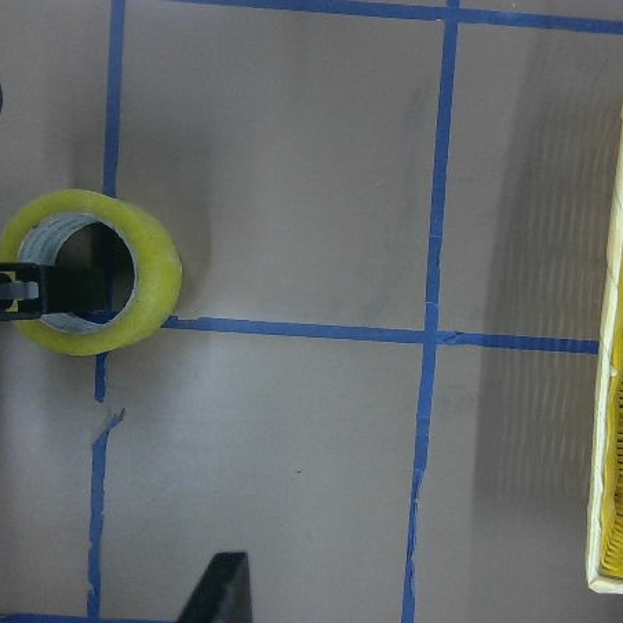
left/right + up/down from the tool axis to the tape at column 46, row 223
Roughly is fine. Left: 24 cm and up: 10 cm.
How far must the end effector move forward until its tips are level with the tape at column 46, row 223? Roughly is fine. 27 cm.
